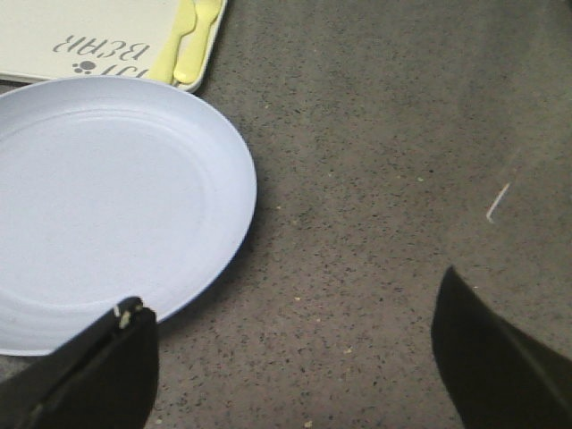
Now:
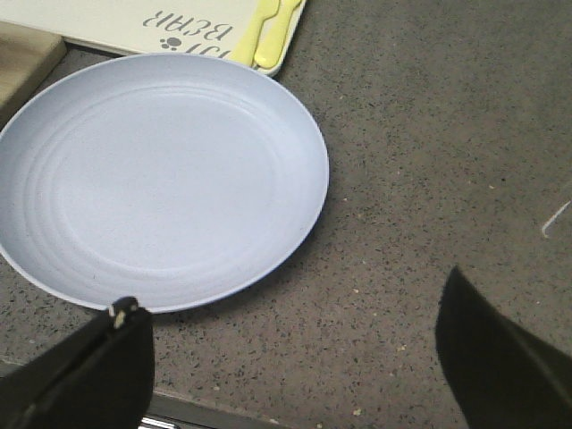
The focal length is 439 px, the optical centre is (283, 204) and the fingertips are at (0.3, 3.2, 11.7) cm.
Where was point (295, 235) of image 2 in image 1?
[228, 250]
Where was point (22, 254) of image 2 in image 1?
out of view
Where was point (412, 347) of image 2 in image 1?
[358, 348]
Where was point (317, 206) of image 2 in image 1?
[247, 217]
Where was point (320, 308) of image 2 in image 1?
[262, 322]
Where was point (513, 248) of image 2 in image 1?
[447, 237]
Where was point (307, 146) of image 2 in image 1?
[233, 158]
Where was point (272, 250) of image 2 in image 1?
[205, 268]
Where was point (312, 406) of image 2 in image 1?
[261, 425]
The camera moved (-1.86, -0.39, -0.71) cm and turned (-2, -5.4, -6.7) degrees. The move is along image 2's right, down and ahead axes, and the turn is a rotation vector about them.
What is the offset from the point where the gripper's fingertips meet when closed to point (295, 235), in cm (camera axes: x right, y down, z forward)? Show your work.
In image 1: (228, 250)
Lens distortion: small
With the camera's turn undone = (228, 250) rotated by (2, 5.4, 6.7) degrees = (266, 230)
Disparity in x = 266 - 295 = -29 px
Pixels from centre = 266 - 283 = -17 px
Depth = (focal length · move right - pixels from centre · move ahead) / disparity = (439 · (-1.86) - (-17) · (-0.71)) / (-29) = (-816.54 - 12.07) / (-29) = -828.61 / (-29) = 28.6 cm
Right of the camera = (x - centre x) · depth / focal length = (295 - 283) · 28.6 / 439 = 0.8 cm
Down from the camera = (y - centre y) · depth / focal length = (235 - 204) · 28.6 / 439 = 2.0 cm
From the fingertips = (right, down, depth) - fingertips = (0.8, 2.0, 28.6) - (0.3, 3.2, 11.7) = (0.5, -1.2, 16.9) cm
Is that point where the fingertips would close? no
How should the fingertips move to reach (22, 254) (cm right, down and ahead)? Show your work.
In image 1: out of view, so can't triangulate
Estimated depth ≈ 26.7 cm
Right of the camera ≈ -15.7 cm
Down from the camera ≈ 3.0 cm
From the fingertips = (right, down, depth) - fingertips = (-15.7, 3.0, 26.7) - (0.3, 3.2, 11.7) = (-16.0, -0.2, 15.0) cm
Is that point where the fingertips would close? no
